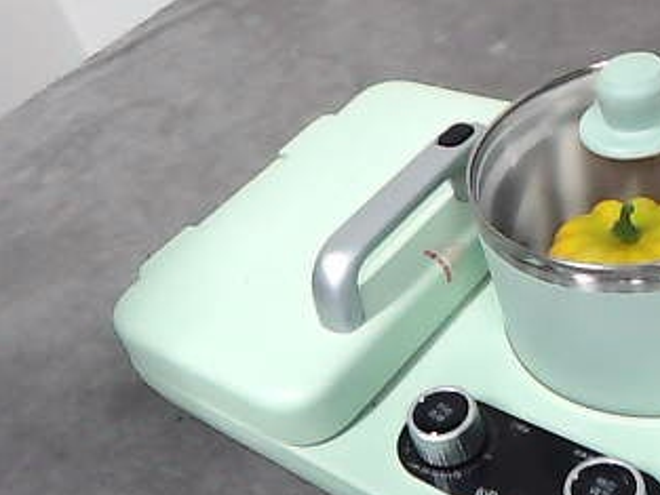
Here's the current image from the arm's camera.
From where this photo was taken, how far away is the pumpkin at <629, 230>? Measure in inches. 16.6
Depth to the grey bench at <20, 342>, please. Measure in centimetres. 69.0
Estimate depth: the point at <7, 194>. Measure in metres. 0.855
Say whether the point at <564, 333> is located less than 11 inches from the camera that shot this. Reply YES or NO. NO
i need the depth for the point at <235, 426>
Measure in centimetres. 49.3
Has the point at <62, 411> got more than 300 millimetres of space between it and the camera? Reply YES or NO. YES
